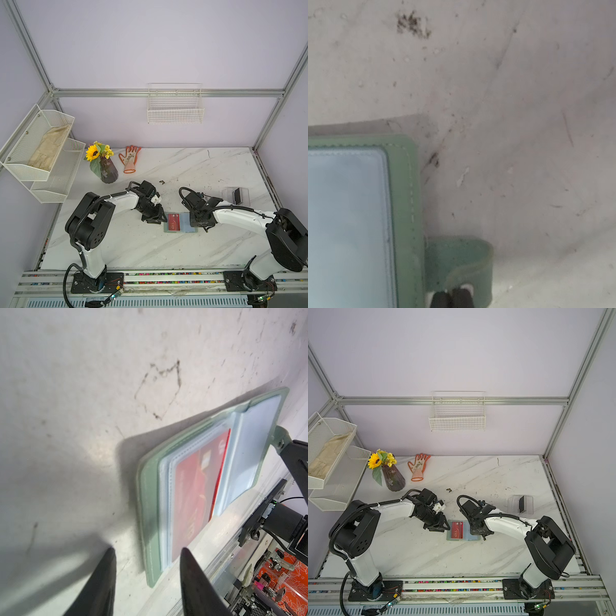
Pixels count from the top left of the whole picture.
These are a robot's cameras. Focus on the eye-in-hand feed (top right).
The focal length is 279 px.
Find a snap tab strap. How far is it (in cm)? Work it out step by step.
Location: (460, 258)
Edge pixels: (425, 272), (492, 275)
Span in pixels = sqrt((492 - 425)^2 + (275 - 272)^2) = 67 px
True span: about 2.9 cm
Depth = focal length * true span / span in pixels = 279 * 2.9 / 67 = 12.1 cm
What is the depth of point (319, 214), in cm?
11.0
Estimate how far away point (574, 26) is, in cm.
11.0
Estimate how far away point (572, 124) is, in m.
0.115
